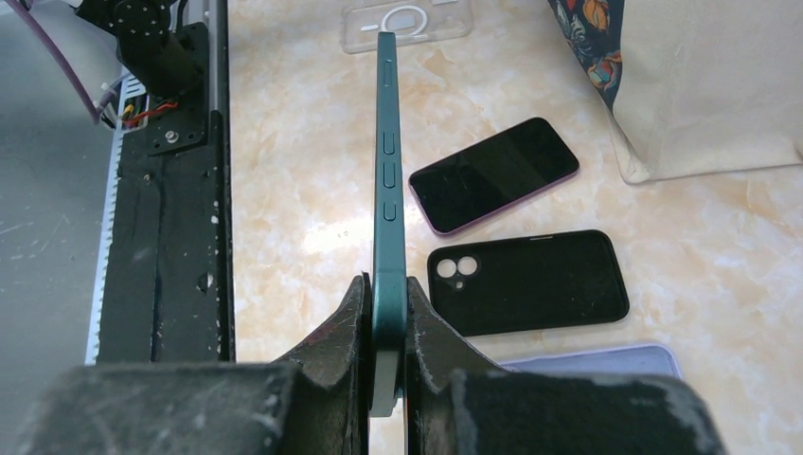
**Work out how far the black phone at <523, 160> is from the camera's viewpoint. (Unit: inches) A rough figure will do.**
The black phone at <523, 160> sits about 15 inches away.

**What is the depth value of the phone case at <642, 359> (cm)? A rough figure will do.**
The phone case at <642, 359> sits about 30 centimeters away.

